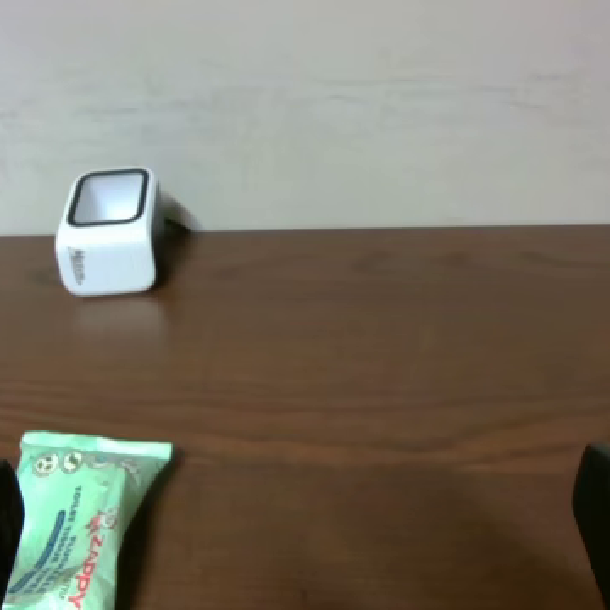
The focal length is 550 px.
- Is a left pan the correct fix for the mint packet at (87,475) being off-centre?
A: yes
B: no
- A
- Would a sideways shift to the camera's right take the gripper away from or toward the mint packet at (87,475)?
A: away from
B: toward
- A
